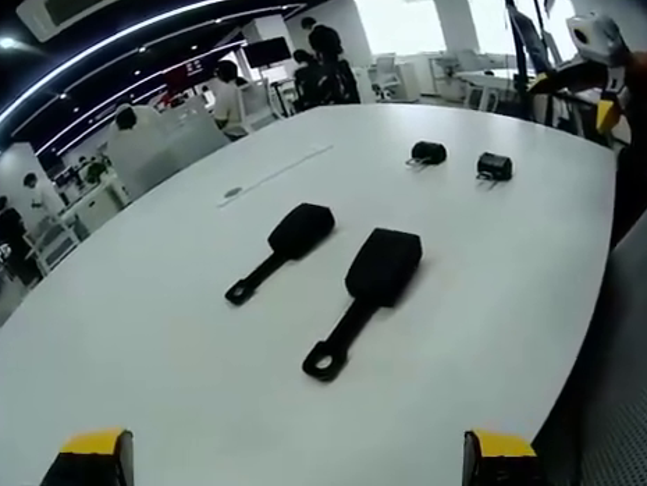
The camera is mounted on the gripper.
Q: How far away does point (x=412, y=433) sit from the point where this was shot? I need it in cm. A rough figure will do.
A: 16 centimetres
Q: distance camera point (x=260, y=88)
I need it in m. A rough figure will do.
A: 2.45 metres
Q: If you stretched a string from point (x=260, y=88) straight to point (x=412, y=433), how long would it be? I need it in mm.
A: 2854 millimetres
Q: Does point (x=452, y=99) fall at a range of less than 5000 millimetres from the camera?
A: yep
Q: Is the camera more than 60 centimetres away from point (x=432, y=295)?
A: nope
